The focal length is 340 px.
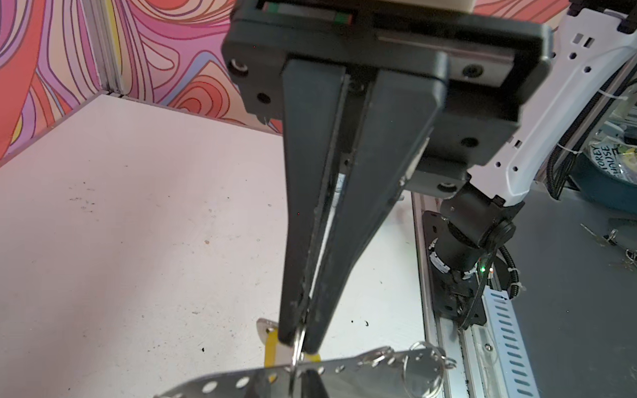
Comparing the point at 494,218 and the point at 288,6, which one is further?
the point at 494,218

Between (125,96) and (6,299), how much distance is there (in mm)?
526

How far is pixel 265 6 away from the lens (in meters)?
0.111

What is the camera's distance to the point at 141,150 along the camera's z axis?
0.618 metres

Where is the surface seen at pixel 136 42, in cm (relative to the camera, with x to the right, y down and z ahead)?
(-41.9, -33.6, 73.5)

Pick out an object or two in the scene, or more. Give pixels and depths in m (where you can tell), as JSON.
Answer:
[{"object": "keyring", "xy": [433, 388]}, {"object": "yellow key tag", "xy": [272, 351], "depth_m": 0.107}]

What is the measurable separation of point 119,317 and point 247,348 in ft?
0.525

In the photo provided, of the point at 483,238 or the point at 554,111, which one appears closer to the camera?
the point at 554,111

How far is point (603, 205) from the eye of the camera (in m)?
0.749

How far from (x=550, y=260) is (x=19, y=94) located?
0.978 meters

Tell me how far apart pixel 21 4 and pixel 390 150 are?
76.8cm

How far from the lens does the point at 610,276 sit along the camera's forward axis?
606 millimetres

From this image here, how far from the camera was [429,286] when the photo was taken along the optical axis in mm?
518

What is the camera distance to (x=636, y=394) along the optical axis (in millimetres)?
460

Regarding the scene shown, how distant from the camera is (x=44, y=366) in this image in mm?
335

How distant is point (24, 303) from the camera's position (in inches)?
14.81

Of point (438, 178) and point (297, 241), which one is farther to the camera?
point (438, 178)

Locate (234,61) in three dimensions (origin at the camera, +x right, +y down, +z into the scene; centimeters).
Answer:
(-2.9, -4.4, 11.3)
